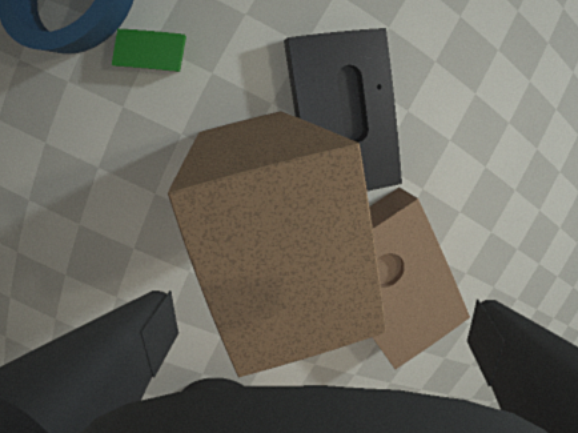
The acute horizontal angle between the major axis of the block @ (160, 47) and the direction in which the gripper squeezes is 10°.
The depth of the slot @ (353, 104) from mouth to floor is 1.4cm.
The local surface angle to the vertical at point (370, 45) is 90°.
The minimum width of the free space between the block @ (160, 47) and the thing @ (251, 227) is 5.1cm.
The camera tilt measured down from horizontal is 69°.
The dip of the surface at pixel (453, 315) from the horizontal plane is 0°.
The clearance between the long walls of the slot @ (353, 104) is 2.1cm.
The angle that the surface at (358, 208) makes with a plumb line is 90°.
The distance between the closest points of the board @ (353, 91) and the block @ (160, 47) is 7.7cm.
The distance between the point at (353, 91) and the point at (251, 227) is 21.3cm.
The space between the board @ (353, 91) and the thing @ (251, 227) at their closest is 0.7cm.
